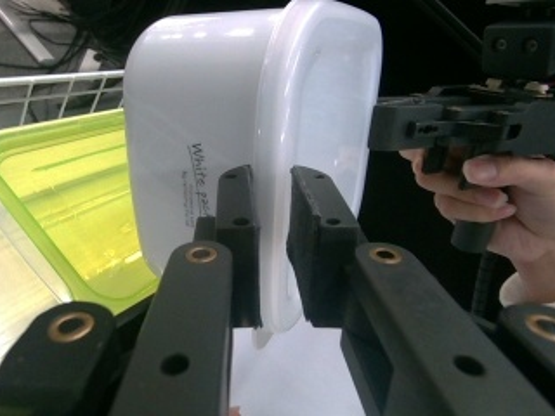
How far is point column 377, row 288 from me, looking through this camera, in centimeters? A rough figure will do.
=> About 7 cm from the camera.
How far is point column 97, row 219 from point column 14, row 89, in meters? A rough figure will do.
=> Roughly 0.09 m in a straight line.
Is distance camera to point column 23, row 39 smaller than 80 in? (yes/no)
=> yes
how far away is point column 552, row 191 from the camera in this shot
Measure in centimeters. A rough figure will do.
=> I'd say 23 cm.
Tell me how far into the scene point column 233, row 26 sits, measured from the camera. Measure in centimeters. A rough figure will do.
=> Maybe 12 cm.
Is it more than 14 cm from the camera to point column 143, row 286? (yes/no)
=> yes
